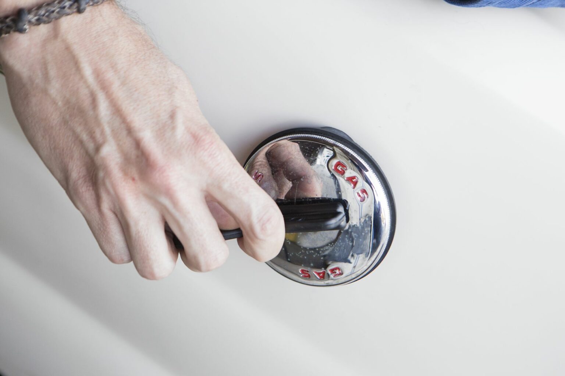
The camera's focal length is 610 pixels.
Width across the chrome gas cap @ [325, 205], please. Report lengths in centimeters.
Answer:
9.5 centimeters
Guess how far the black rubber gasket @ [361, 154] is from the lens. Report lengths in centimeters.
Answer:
34.4 centimeters
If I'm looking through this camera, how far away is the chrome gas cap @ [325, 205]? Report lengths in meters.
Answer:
0.339 meters
